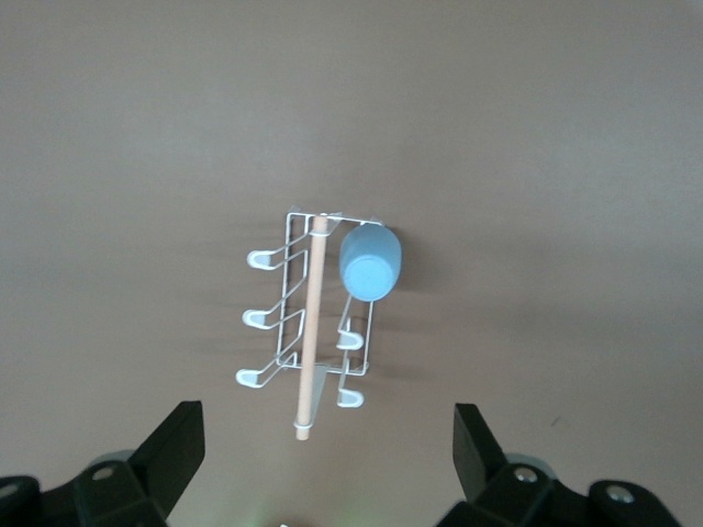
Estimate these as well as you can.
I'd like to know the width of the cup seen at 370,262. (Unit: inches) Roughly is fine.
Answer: About 3 inches, judging by the image.
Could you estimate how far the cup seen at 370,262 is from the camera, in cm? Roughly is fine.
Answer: Its depth is about 44 centimeters.
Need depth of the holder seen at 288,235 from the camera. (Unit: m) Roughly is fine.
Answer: Estimated at 0.60 meters.
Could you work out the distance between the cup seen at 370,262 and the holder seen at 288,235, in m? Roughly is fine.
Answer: About 0.20 meters.
